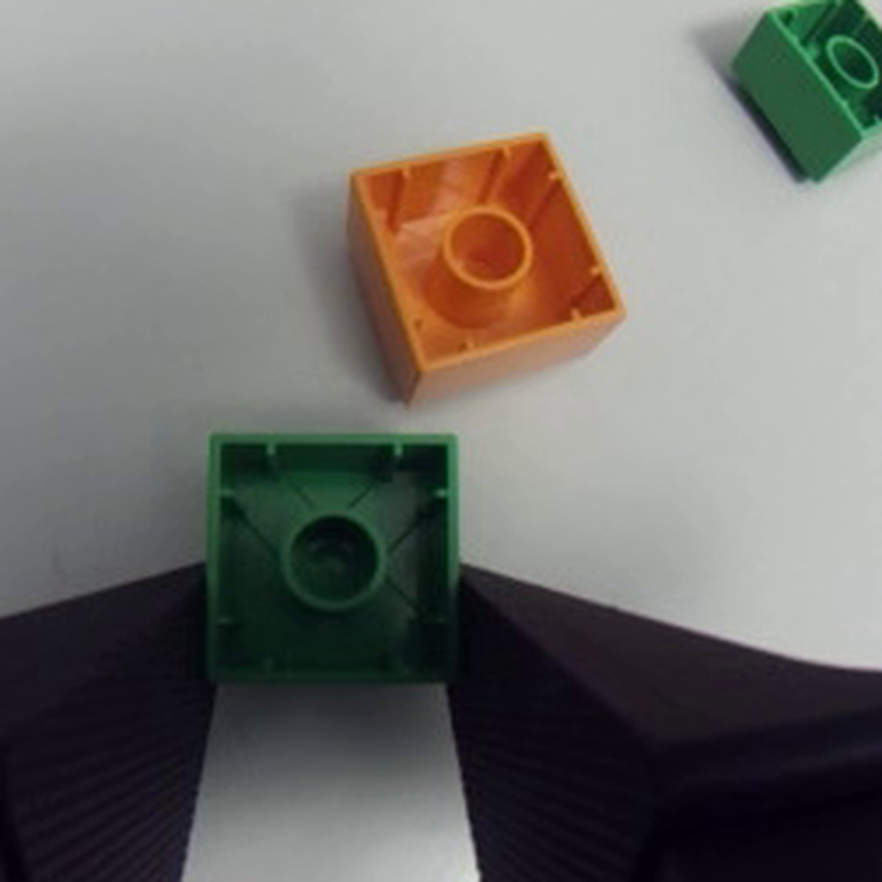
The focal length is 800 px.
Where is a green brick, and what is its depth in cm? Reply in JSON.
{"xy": [330, 519], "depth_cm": 9.8}
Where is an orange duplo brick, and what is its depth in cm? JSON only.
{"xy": [470, 190], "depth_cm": 12.1}
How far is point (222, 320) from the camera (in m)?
0.128
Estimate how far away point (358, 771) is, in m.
0.108
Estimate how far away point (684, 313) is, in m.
0.131
